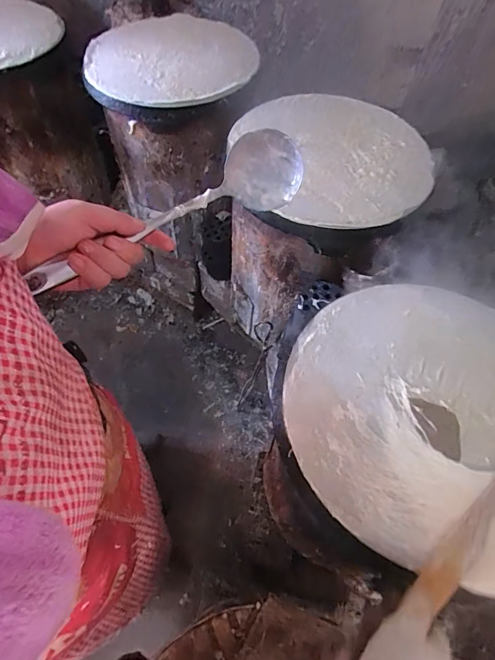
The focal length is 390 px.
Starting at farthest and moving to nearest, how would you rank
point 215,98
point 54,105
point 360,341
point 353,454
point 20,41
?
1. point 54,105
2. point 20,41
3. point 215,98
4. point 360,341
5. point 353,454

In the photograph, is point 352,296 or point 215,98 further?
point 215,98

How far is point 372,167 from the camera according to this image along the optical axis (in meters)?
0.722

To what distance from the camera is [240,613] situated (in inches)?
18.34

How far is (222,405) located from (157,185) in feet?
2.485

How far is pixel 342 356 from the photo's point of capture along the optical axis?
0.525 m

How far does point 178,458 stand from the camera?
130.4cm

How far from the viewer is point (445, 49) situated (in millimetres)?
1440

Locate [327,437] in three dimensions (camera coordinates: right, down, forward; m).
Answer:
(0.096, 0.128, 0.471)

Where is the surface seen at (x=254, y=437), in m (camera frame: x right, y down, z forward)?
(0.024, 0.363, 1.330)

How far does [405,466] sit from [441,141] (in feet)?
4.915

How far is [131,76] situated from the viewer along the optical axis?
91.8cm

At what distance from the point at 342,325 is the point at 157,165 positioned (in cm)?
66.2

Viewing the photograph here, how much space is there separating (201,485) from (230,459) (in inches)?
4.84

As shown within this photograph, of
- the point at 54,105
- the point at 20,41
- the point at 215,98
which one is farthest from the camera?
the point at 54,105

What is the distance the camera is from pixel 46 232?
355mm

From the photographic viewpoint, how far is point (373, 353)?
530 mm

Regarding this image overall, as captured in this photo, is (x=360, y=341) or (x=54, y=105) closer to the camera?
(x=360, y=341)

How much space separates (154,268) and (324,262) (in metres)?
0.863

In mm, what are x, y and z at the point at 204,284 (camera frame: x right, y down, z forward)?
(-146, -154, 1323)

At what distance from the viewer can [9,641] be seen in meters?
0.163

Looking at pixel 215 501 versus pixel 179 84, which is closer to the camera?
pixel 179 84

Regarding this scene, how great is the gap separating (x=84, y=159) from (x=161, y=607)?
50.56 inches
